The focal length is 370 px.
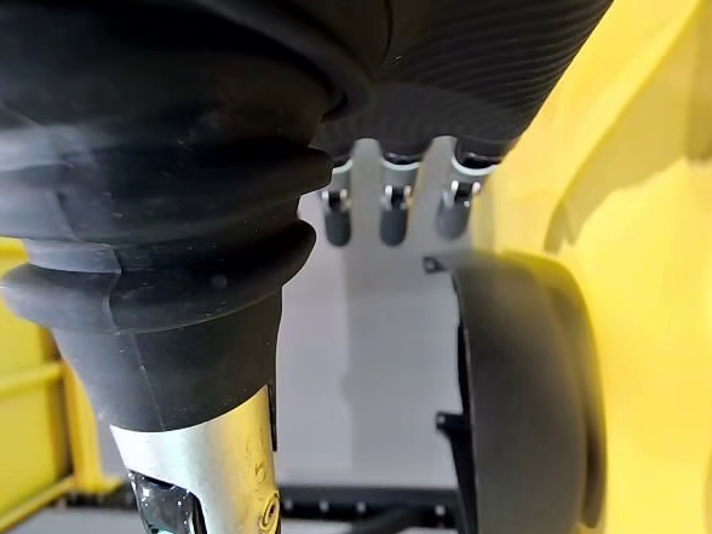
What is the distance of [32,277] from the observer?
0.059 meters

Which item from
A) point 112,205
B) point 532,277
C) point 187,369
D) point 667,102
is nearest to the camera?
point 112,205

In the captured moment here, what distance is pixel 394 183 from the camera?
0.172 metres

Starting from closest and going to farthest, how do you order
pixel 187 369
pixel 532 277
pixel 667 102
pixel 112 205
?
pixel 112 205 → pixel 187 369 → pixel 667 102 → pixel 532 277

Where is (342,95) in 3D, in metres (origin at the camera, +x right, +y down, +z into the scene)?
(-0.003, -0.031, 0.068)

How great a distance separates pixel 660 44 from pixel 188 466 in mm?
253

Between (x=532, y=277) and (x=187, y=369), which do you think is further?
(x=532, y=277)

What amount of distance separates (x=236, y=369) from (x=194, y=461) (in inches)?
1.04

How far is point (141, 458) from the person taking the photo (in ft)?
0.279

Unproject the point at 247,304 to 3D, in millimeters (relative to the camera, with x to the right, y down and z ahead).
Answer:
(-21, 7, 69)

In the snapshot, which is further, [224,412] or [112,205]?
[224,412]

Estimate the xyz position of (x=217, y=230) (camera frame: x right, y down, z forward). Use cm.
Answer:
(-2.3, -0.6, 6.0)

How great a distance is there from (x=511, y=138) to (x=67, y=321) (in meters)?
0.122

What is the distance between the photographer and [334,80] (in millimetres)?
62

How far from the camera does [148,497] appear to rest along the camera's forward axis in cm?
8.8

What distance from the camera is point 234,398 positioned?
8.7cm

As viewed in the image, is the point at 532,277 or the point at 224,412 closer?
the point at 224,412

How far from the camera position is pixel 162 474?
86mm

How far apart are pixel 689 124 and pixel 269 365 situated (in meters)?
0.198

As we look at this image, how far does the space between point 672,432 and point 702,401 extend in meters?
0.027

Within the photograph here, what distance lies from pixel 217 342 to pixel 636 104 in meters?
0.233

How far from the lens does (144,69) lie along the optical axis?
0.043 m

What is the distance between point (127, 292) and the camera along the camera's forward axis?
2.39 inches
